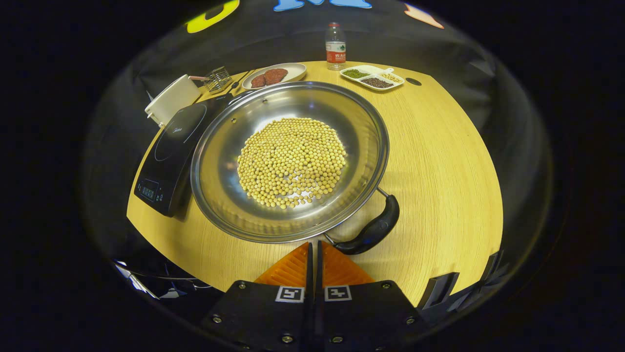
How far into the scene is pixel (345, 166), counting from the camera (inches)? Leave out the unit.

8.1

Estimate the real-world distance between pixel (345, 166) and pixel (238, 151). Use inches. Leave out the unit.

7.0

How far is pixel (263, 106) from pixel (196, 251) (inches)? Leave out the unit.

12.7

